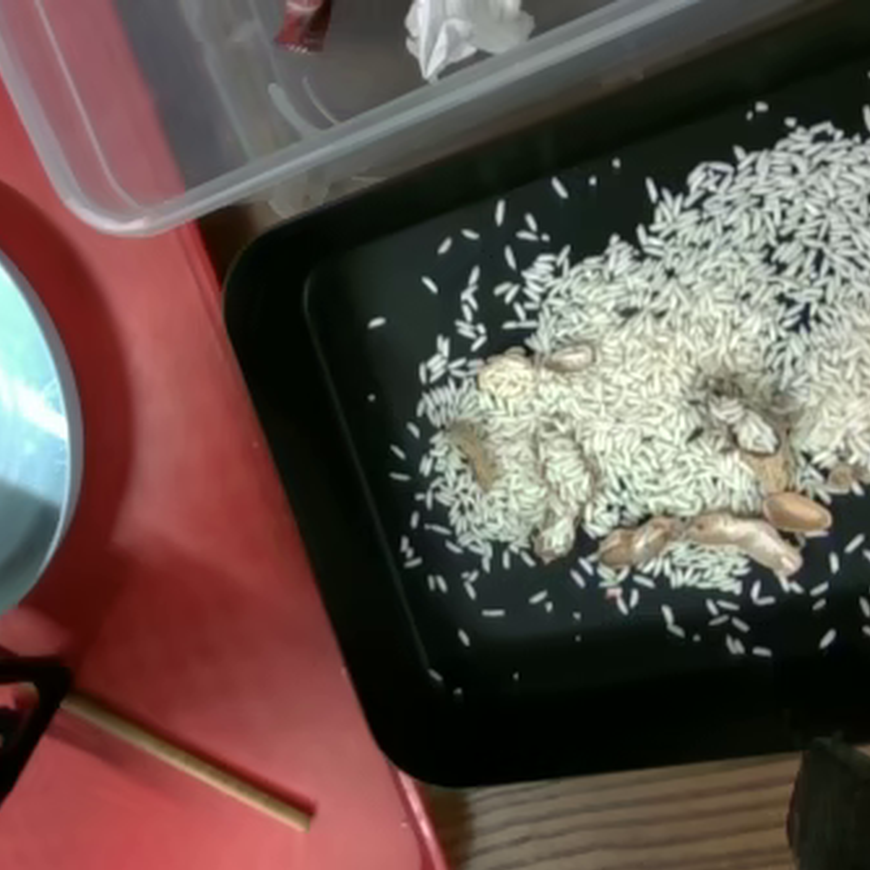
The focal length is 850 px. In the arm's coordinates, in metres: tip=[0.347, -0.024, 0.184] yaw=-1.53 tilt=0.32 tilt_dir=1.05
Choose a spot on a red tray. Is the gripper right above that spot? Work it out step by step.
Red tray: at (170, 603)
Where the gripper would land: (549, 431)
Gap right in the image ~ -0.145 m
Gap up in the image ~ -0.081 m
Image right, in the arm's axes = (cos(yaw), sin(yaw)) = (cos(-1.53), sin(-1.53)) = (0.041, -0.999)
Image up, in the arm's axes = (-sin(yaw), cos(yaw)) = (0.999, 0.041)
Move = gap right * image right + gap up * image up = -0.145 * (0.041, -0.999) + (-0.081) * (0.999, 0.041) = (-0.087, 0.142) m
Target = tip + move = (0.347, -0.024) + (-0.087, 0.142) = (0.260, 0.118) m
Length of the move = sqrt((-0.087)**2 + 0.142**2) = 0.167 m
Lined up (within 0.02 m)? 0.167 >= 0.02, so no
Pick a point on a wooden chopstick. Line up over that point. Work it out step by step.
Wooden chopstick: at (233, 785)
Where the gripper would land: (549, 431)
Gap right in the image ~ -0.122 m
Gap up in the image ~ -0.160 m
Image right, in the arm's axes = (cos(yaw), sin(yaw)) = (cos(-1.53), sin(-1.53)) = (0.041, -0.999)
Image up, in the arm's axes = (-sin(yaw), cos(yaw)) = (0.999, 0.041)
Move = gap right * image right + gap up * image up = -0.122 * (0.041, -0.999) + (-0.160) * (0.999, 0.041) = (-0.165, 0.115) m
Target = tip + move = (0.347, -0.024) + (-0.165, 0.115) = (0.182, 0.091) m
Length of the move = sqrt((-0.165)**2 + 0.115**2) = 0.201 m
Already lined up (within 0.02 m)? 0.201 >= 0.02, so no
